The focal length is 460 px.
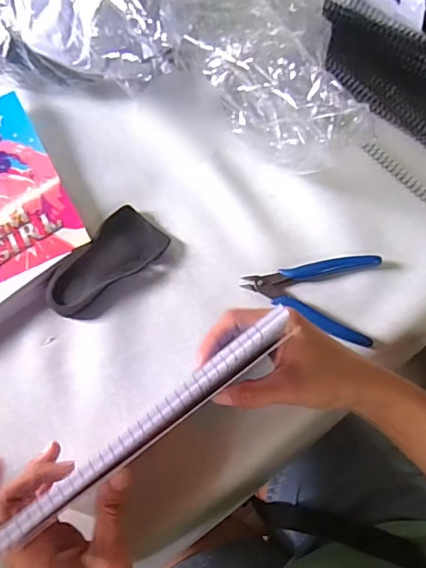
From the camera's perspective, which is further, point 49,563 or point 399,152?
point 399,152

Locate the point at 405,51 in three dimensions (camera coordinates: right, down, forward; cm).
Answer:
(19.7, -23.5, 48.5)

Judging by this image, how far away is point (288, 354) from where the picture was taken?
0.309 metres

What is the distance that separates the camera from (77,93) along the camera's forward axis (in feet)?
1.707

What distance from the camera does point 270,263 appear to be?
0.426 meters

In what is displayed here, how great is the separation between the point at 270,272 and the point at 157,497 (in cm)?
21.6

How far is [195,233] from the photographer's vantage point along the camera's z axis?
17.56 inches

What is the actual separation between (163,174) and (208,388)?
0.286m

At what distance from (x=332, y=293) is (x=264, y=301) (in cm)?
6.3

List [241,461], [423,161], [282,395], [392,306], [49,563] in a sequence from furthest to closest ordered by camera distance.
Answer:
[423,161] → [392,306] → [241,461] → [282,395] → [49,563]

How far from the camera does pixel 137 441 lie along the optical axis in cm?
23.4

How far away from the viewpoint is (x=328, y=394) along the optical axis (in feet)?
1.002

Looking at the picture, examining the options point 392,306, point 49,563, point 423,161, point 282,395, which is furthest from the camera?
point 423,161

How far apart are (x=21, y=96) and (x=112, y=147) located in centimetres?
11.8

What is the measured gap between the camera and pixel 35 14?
0.398 m

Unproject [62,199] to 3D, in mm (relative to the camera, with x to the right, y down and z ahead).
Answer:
(-140, -77, 436)

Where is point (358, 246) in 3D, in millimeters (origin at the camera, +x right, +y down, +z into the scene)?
(135, -34, 425)

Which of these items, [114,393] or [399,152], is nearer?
[114,393]

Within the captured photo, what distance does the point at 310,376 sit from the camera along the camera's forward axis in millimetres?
306

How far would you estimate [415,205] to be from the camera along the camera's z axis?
44.2cm

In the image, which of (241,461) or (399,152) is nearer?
(241,461)

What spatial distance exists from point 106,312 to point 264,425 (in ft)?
0.562
